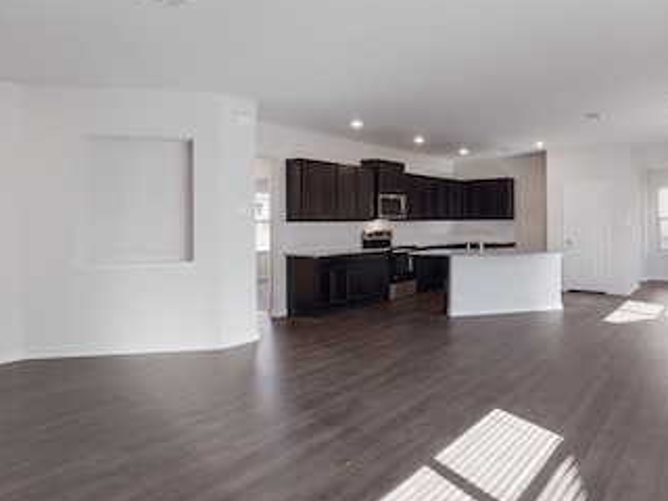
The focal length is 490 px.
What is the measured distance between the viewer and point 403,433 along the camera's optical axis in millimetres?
3027

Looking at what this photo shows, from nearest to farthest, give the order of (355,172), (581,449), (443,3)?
(581,449), (443,3), (355,172)

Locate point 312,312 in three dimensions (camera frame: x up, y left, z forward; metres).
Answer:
(-0.88, 0.18, 7.28)

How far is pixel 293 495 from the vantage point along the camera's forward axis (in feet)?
8.17

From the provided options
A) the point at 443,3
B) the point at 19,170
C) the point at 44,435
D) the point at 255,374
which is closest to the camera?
the point at 443,3

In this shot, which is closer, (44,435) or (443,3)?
(443,3)

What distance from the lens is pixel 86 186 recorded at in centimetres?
604

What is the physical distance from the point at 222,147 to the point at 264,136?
4.91 ft

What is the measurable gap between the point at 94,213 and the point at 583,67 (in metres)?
5.23

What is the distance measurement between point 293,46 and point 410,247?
555 cm

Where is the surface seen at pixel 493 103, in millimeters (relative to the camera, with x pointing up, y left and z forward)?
(1688, -1861, 5265)

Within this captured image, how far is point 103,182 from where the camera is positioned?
20.0 ft

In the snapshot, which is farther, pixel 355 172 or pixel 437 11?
pixel 355 172

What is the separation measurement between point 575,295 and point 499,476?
21.3ft

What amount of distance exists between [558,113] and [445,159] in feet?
14.7

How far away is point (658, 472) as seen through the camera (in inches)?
85.1

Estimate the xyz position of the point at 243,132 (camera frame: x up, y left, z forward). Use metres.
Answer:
(1.33, 0.88, 5.94)

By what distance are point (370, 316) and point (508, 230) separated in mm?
4415

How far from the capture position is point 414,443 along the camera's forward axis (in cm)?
287

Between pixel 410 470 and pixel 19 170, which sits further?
pixel 19 170

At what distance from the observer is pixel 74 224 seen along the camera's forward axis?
5.94m

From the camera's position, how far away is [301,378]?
4.38 meters

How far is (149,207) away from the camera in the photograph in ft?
20.0
